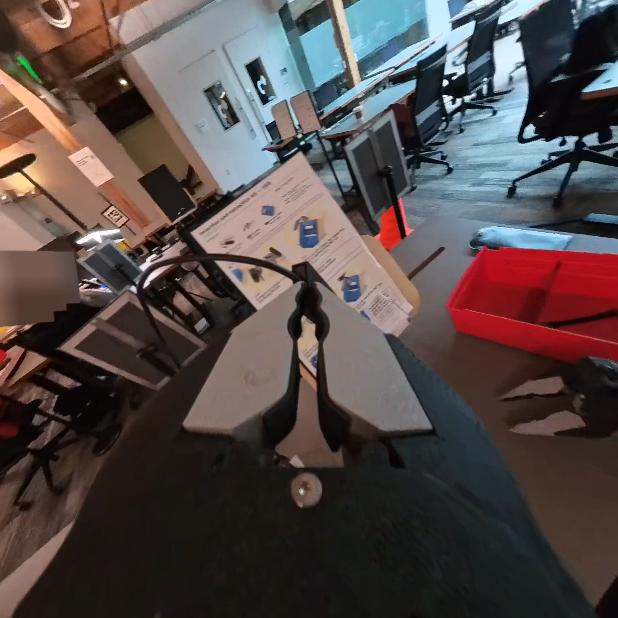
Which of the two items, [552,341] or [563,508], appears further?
[552,341]

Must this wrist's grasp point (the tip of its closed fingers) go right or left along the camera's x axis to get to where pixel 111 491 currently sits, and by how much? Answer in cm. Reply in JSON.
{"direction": "left", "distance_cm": 4.0}

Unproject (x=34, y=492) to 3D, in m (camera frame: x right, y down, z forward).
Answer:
(-2.206, 1.477, 2.085)

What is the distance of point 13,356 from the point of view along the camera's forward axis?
7.173ft

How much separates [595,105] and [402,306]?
6.187 feet

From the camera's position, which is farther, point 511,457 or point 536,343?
point 536,343

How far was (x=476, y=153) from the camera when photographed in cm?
270.5

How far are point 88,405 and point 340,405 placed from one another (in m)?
3.17

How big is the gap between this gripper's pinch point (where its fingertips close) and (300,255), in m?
0.42

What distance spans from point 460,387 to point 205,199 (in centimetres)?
397.6

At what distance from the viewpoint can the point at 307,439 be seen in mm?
608

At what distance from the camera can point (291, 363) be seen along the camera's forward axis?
8.5 cm

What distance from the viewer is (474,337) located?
1.973 ft

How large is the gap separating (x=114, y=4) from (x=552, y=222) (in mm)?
6682

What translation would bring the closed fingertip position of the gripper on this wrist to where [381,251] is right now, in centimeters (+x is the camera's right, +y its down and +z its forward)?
(17.3, -12.0, 46.0)

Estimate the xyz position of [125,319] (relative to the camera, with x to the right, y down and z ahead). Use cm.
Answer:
(-51.7, 2.9, 72.9)

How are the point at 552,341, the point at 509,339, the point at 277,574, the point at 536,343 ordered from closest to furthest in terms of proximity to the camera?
the point at 277,574
the point at 552,341
the point at 536,343
the point at 509,339

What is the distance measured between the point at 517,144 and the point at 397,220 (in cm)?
246.5

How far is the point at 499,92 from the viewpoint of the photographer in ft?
11.47

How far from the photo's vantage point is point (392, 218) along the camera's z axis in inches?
80.20

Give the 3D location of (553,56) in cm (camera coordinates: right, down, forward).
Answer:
(144.9, -149.6, 153.6)

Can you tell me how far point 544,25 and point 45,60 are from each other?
7.04 metres

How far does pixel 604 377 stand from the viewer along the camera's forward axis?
30.3cm

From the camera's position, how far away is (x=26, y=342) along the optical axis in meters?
1.60

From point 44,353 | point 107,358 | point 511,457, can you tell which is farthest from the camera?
point 44,353

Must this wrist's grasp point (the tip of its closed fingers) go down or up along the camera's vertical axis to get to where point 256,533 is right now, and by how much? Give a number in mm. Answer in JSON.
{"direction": "down", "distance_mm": 53}

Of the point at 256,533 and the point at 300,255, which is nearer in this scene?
the point at 256,533
